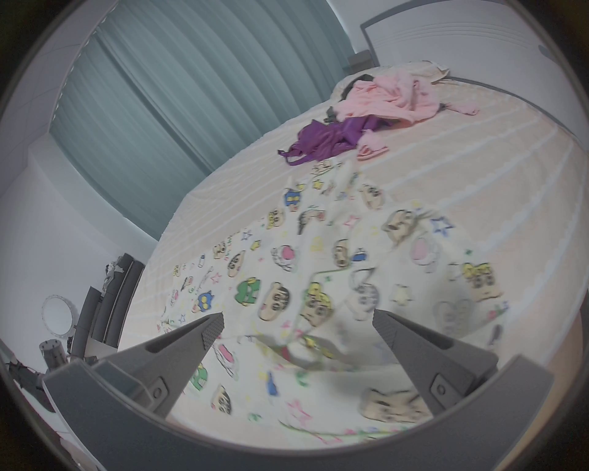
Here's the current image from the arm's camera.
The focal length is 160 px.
From the viewpoint of this photo, the surface at (243, 338) is 177 mm away.
The estimated depth of the surface at (358, 257) from the camera is 180 mm.
From where the picture was taken, the surface at (364, 228) is about 192 mm away.
Comparing the surface at (415, 204) and the surface at (220, 178), the more distant object is the surface at (220, 178).
Measured from the camera, the surface at (369, 235) is 184 mm away.
From the lens, the surface at (362, 244) is about 185 mm away.
